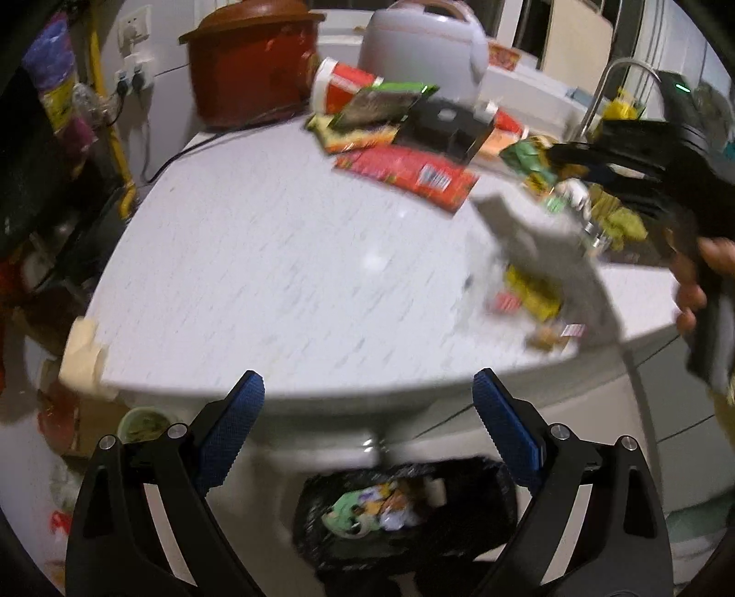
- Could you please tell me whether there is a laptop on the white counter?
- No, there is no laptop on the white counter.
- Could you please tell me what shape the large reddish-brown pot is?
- The pot is round, with a wide, rounded body.
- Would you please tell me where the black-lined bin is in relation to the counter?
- The black-lined bin is on the floor below the front edge of the counter.
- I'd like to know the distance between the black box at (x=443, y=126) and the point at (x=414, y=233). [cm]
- about 15.2 centimetres
